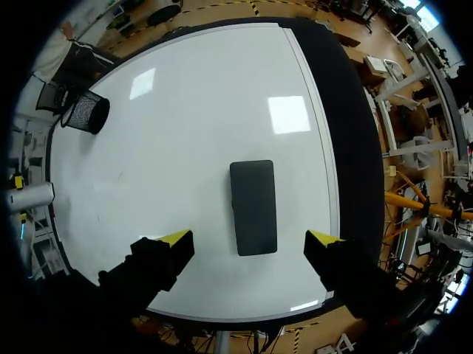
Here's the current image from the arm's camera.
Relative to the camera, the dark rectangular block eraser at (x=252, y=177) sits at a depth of 16.5 cm.
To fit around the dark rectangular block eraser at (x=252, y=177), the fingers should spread 4.5 cm.
